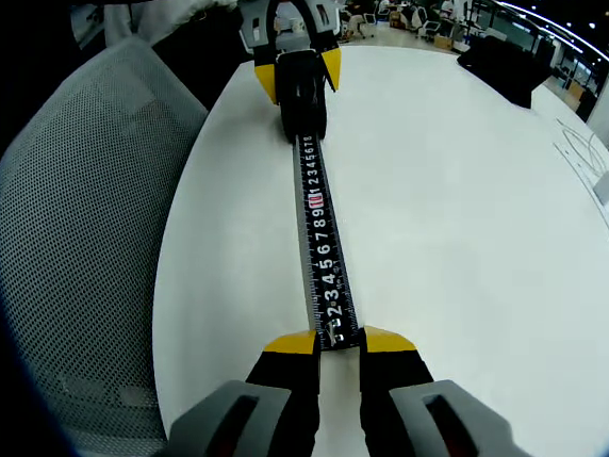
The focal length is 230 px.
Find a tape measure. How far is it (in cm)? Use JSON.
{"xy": [332, 308], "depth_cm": 12.7}
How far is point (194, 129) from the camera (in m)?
0.271
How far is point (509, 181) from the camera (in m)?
0.189
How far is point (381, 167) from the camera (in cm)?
19.8
